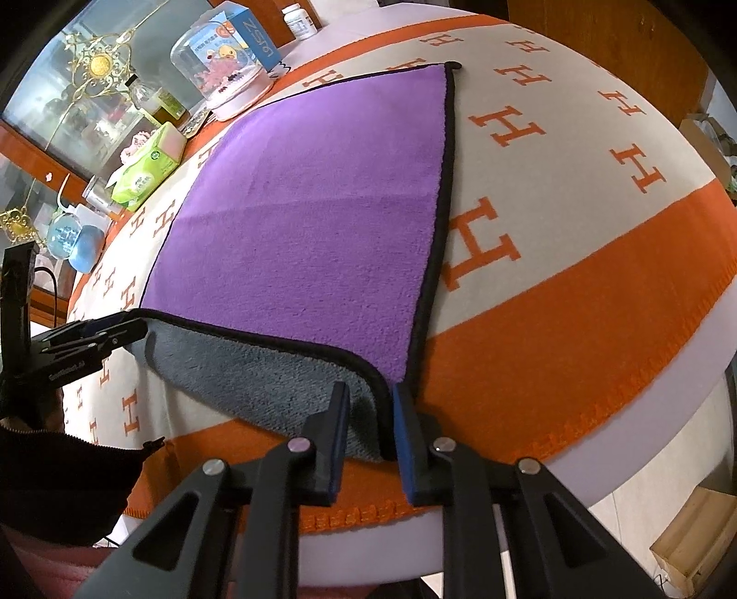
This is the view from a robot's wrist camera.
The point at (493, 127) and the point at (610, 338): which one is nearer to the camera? The point at (610, 338).
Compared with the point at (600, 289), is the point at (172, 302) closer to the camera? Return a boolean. False
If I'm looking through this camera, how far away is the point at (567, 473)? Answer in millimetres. ~99mm.
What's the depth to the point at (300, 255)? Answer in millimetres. ~174mm.
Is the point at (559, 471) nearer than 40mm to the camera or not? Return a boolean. False
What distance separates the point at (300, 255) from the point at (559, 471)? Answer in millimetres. ~195mm.
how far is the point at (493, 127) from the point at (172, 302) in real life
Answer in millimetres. ~306mm.
